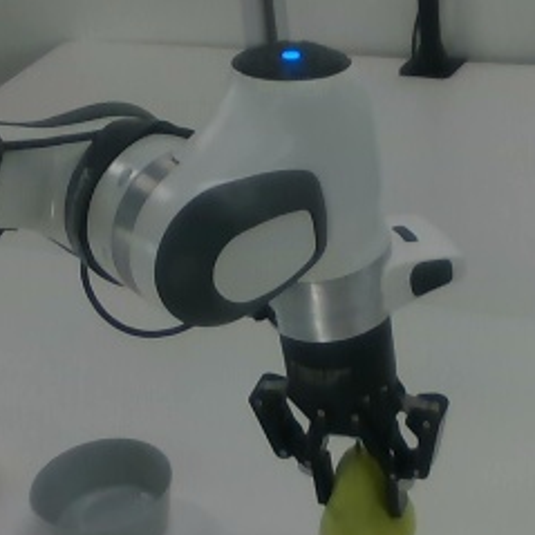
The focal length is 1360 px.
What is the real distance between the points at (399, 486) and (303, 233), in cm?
26.0
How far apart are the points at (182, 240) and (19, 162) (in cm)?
11.9
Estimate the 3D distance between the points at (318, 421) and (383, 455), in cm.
5.0
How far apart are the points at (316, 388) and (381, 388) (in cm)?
4.7
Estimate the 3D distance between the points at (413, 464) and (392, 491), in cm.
3.5
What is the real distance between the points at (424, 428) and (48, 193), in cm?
29.5
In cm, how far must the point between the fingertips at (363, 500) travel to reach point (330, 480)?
2.9
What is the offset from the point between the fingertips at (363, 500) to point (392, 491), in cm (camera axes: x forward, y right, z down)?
-3.5, 1.7, -1.0
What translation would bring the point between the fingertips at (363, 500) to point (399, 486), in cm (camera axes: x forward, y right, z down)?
-3.4, 2.2, -1.3
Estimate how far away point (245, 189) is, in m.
0.747
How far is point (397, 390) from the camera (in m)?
0.916
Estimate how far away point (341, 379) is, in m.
0.877
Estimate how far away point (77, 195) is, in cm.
79.6
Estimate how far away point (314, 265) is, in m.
0.817
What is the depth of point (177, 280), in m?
0.746
